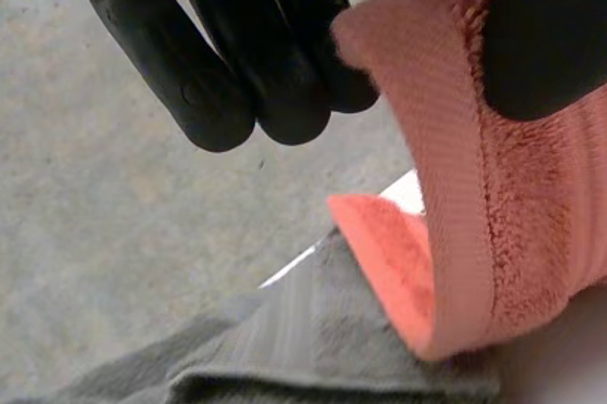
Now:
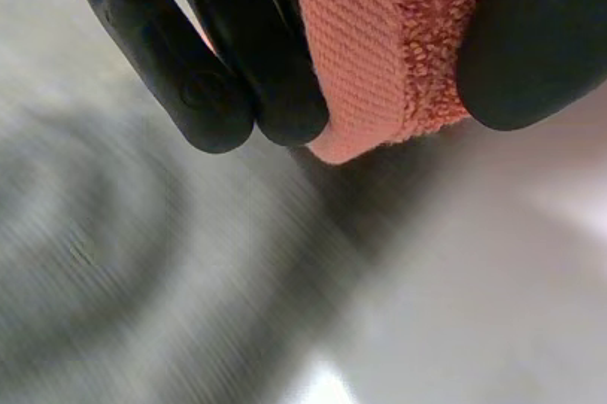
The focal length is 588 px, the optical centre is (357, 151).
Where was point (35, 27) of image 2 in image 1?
[98, 246]
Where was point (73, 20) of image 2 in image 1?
[139, 242]
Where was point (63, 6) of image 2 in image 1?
[132, 227]
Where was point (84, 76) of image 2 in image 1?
[135, 303]
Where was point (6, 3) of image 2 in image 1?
[77, 219]
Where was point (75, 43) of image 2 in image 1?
[134, 267]
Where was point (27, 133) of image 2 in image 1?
out of view
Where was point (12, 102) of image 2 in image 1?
[53, 322]
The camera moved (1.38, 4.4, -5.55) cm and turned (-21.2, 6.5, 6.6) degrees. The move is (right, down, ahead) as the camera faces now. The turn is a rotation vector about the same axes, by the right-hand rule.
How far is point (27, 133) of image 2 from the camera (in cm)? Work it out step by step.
Same point in image 1: out of view, so can't triangulate
Estimated depth ~ 24.6 cm
